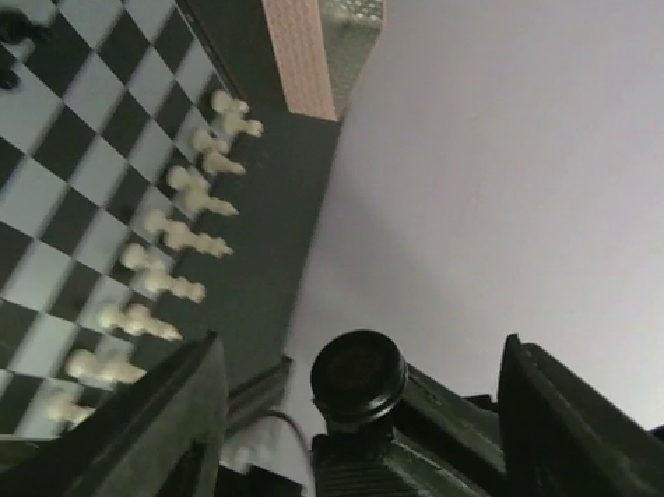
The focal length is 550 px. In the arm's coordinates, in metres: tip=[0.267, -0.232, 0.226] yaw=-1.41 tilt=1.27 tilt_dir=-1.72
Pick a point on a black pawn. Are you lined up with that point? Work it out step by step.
Black pawn: pixel (11, 25)
Where the gripper would land if lowered vertically: (363, 368)
Error right in the image: about 0.105 m, after correcting for the viewing angle (in raw pixels, the point is left of the landing spot)
Error up in the image: about -0.015 m, after correcting for the viewing angle (in raw pixels, the point is above the landing spot)
Image right, in the arm's axes = (cos(yaw), sin(yaw)) = (cos(-1.41), sin(-1.41)) = (0.160, -0.987)
Image up, in the arm's axes = (-sin(yaw), cos(yaw)) = (0.987, 0.160)
Move = error right * image right + error up * image up = 0.105 * (0.160, -0.987) + (-0.015) * (0.987, 0.160) = (0.002, -0.106) m
Goal = tip + move = (0.267, -0.232) + (0.002, -0.106) = (0.269, -0.338) m
Length of the move = sqrt(0.002^2 + (-0.106)^2) = 0.106 m
Lined up (within 0.02 m)? 0.106 >= 0.02, so no
